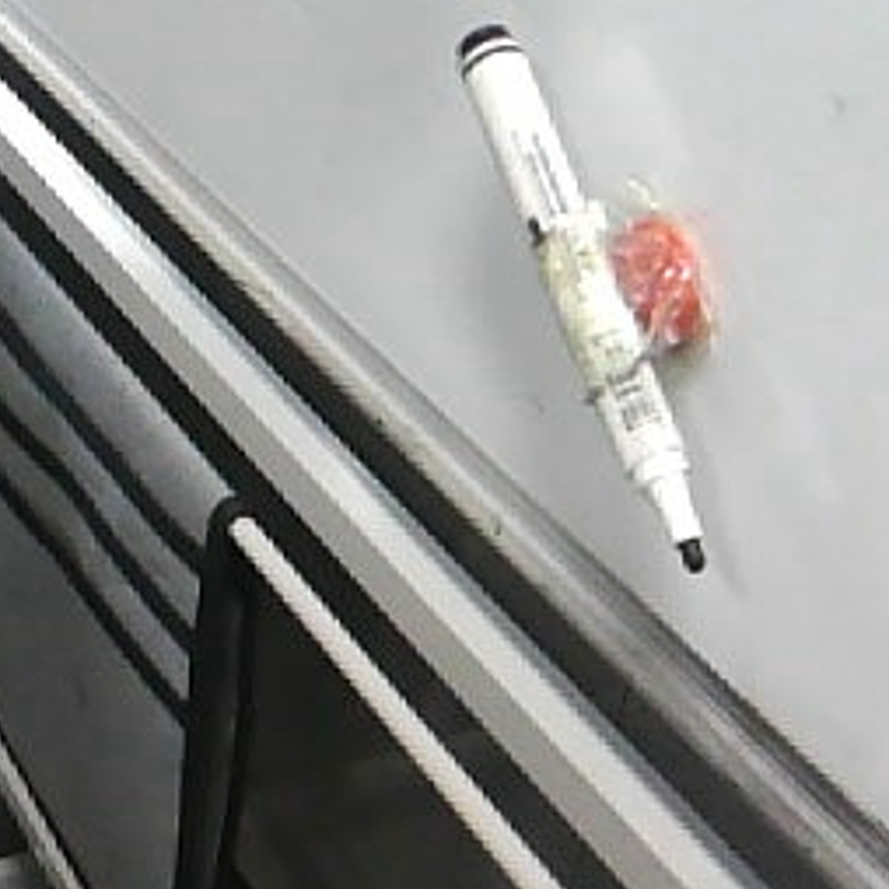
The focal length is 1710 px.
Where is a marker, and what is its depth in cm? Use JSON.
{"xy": [561, 222], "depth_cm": 39.0}
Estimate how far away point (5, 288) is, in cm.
78.5
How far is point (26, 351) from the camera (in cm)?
77.6
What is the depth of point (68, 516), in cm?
77.3
